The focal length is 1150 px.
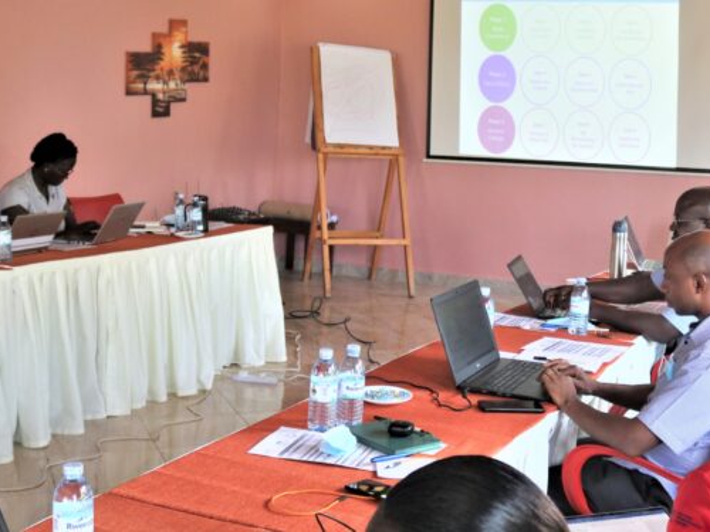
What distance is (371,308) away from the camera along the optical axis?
8504 millimetres

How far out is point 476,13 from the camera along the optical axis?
8.96 metres

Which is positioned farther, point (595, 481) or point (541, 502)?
point (595, 481)

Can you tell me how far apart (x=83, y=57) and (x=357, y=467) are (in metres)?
5.78

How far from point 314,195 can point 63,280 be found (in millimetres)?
4914

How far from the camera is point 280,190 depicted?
10120 millimetres

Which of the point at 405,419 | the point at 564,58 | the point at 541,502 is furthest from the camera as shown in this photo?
the point at 564,58

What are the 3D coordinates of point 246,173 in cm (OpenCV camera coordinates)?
(-91, -78, 973)

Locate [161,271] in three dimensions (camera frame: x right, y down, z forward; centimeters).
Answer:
(-97, 3, 583)

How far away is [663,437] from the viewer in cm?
296

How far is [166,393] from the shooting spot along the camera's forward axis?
5.87m

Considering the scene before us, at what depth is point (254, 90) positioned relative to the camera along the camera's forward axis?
9.70 m

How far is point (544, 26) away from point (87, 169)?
11.6ft

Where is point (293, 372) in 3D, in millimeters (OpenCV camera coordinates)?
(-345, 596, 6469)

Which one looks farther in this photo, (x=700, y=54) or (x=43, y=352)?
(x=700, y=54)

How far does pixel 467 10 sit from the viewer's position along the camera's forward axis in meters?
9.00

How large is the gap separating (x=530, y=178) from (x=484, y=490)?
8.00 meters

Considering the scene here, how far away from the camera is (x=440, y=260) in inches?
376

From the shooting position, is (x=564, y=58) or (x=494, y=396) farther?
(x=564, y=58)

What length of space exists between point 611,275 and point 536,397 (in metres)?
2.36

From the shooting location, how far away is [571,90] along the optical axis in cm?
866

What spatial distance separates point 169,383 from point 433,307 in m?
2.94

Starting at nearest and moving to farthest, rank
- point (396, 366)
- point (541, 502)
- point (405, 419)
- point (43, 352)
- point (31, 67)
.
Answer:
point (541, 502)
point (405, 419)
point (396, 366)
point (43, 352)
point (31, 67)
